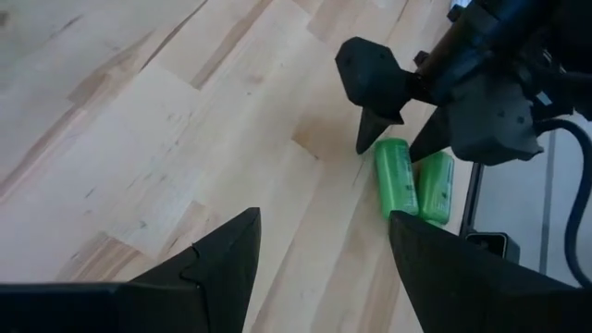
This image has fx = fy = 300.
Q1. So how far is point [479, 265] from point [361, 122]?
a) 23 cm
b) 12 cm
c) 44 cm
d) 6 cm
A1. a

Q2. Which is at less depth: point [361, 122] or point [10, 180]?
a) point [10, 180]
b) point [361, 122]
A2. a

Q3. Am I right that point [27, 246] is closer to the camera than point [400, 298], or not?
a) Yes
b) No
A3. a

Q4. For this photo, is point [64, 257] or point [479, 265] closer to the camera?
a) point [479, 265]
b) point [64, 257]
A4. a

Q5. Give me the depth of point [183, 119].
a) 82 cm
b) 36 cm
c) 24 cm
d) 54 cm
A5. c

